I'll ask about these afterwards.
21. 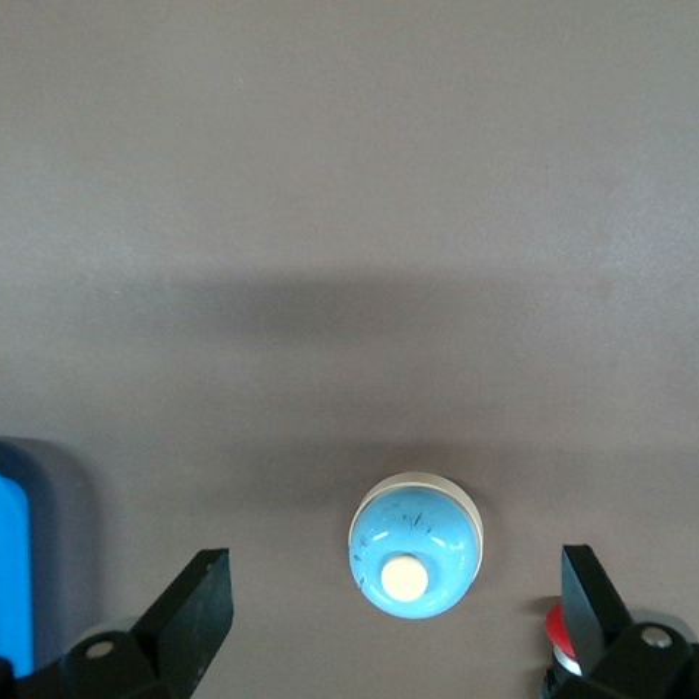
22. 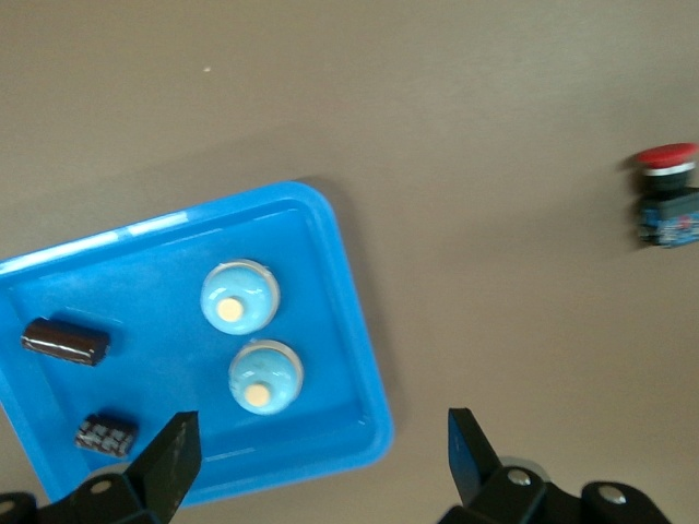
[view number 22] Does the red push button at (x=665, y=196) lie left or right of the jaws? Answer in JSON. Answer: {"answer": "right"}
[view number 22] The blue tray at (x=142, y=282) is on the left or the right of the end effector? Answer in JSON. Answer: {"answer": "left"}
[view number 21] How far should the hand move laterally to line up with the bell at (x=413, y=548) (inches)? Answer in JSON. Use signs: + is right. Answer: {"right_in": 0.1}
